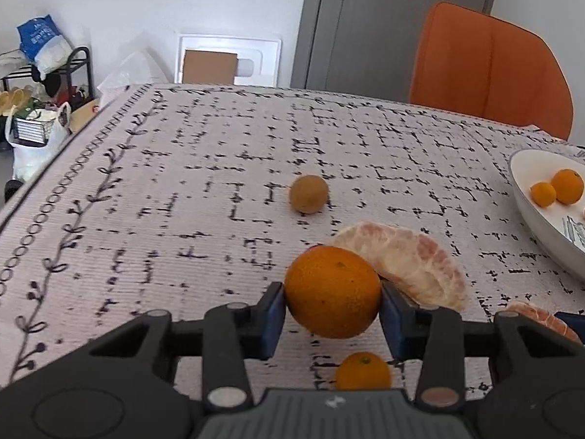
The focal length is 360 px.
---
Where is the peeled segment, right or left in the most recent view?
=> right
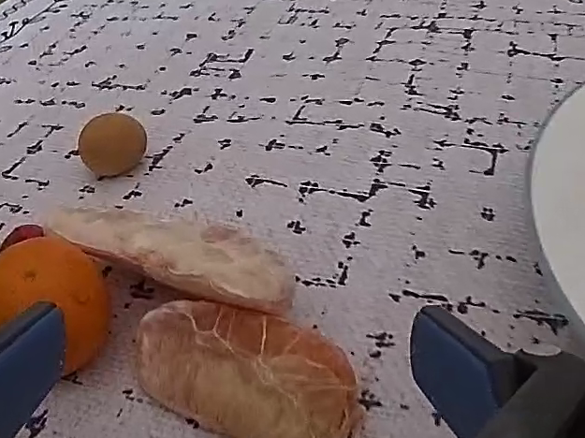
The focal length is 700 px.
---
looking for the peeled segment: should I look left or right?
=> left
